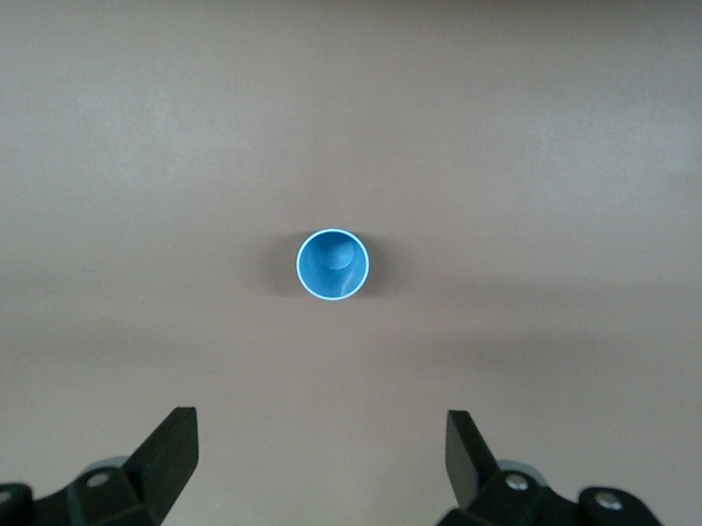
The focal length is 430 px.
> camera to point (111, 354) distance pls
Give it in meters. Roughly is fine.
approximately 0.58 meters
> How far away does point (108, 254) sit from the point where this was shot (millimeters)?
approximately 558 millimeters
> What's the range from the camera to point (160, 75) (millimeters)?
approximately 519 millimeters
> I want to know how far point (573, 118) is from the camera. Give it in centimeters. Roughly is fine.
approximately 53 centimeters
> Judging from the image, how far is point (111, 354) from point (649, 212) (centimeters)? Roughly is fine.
approximately 75 centimeters
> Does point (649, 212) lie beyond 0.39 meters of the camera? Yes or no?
yes
